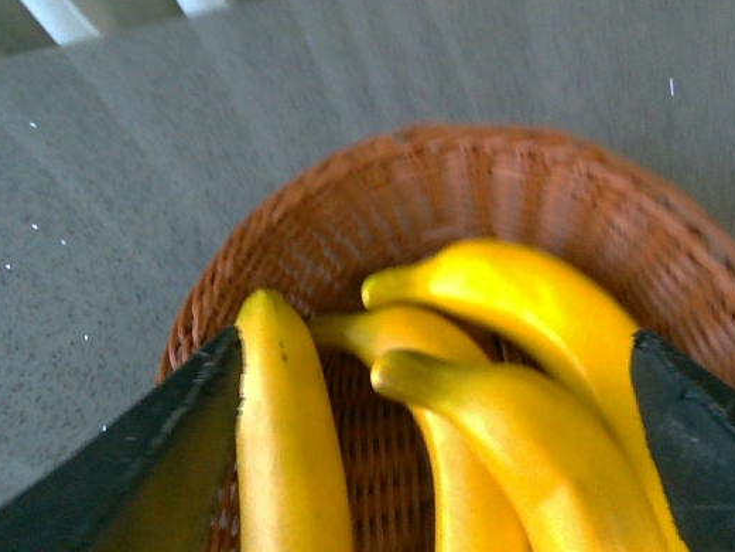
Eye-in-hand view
- distance gripper fingertips→the basket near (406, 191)?
- 18.8 cm
